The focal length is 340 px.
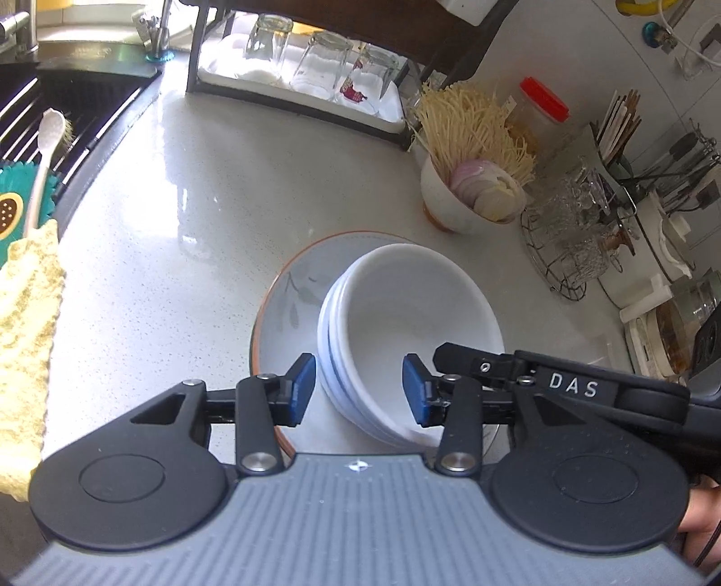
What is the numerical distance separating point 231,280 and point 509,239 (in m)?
0.362

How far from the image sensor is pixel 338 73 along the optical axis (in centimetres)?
38.3

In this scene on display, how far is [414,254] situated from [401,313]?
0.043 m

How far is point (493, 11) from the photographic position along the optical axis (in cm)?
25.0

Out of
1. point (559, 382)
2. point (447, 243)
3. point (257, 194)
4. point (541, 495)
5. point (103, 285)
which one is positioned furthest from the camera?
point (447, 243)

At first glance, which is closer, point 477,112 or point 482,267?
point 477,112

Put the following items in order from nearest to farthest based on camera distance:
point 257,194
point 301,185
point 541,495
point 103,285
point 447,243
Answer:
point 541,495 → point 103,285 → point 257,194 → point 301,185 → point 447,243

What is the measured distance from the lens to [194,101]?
0.311m

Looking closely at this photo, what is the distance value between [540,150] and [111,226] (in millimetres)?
593

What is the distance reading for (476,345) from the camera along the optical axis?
21.6 centimetres

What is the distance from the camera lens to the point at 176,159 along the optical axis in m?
0.269

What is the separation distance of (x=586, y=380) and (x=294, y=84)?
1.456 feet

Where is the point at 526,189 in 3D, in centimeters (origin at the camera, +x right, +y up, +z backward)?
(29.3, 16.6, -52.9)

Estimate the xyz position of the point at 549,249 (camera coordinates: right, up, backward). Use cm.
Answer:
(26.9, 4.9, -42.5)

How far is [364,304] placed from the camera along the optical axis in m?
0.205

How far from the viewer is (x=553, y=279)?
17.32 inches

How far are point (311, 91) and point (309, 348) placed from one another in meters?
0.338

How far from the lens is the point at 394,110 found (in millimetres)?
422

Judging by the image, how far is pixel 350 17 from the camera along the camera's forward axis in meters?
0.323

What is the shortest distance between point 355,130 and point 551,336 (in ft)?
1.188

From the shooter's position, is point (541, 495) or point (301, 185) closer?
point (541, 495)

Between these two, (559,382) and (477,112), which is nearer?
(559,382)

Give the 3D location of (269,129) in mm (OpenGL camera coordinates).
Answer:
(-99, 169, -336)
